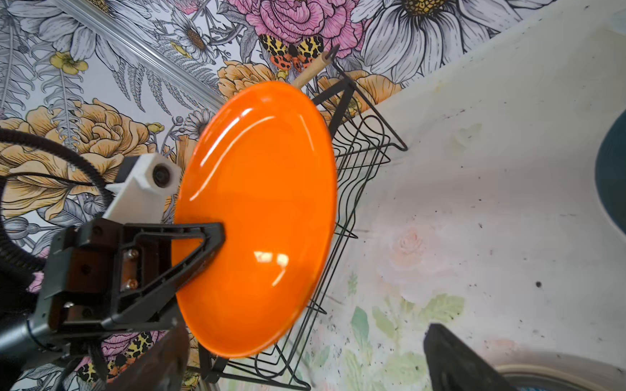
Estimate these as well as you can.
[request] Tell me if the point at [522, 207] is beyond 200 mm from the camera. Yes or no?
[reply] Yes.
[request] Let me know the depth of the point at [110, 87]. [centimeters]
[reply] 66.2 cm.
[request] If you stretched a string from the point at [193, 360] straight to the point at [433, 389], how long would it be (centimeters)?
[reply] 67.6 cm.
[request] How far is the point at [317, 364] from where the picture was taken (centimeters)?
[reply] 36.3 cm.
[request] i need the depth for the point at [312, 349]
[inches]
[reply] 15.1 in.
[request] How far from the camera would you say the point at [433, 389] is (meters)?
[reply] 0.087 m.
